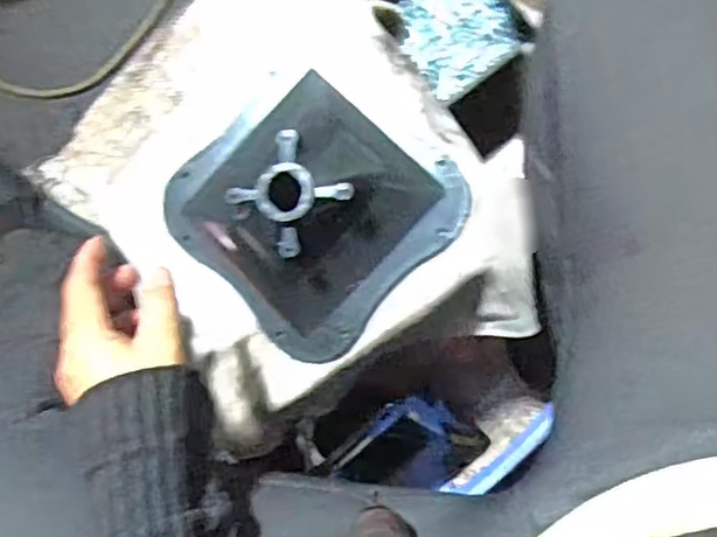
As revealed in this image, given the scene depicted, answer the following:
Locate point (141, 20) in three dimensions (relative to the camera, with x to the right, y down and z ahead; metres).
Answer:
(-0.250, -0.286, 0.836)

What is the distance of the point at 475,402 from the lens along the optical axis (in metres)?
0.76

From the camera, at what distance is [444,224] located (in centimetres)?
51.5

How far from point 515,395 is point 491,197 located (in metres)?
0.31

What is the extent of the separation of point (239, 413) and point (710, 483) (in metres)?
0.33

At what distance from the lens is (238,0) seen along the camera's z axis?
2.688 ft

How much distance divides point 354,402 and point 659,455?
37.4 cm

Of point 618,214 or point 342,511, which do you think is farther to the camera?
point 342,511

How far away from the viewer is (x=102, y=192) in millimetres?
580

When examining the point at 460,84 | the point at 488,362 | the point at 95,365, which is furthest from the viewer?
the point at 488,362

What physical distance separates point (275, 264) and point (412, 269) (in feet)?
0.32

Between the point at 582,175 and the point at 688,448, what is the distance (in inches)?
6.24

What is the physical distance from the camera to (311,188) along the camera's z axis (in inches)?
18.46

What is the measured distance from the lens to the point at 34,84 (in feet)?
2.83

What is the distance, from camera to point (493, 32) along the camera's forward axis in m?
0.68

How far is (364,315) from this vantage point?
0.53m

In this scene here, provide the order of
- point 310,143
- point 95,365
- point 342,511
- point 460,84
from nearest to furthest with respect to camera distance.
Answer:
point 95,365
point 342,511
point 310,143
point 460,84

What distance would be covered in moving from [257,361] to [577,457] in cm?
24.0

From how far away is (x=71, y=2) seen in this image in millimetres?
840

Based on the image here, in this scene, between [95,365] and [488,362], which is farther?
[488,362]

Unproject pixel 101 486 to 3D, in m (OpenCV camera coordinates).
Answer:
(-0.132, 0.112, 0.373)

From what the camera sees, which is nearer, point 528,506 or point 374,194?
point 528,506

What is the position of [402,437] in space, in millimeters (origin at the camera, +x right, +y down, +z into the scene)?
(44, 171, 734)
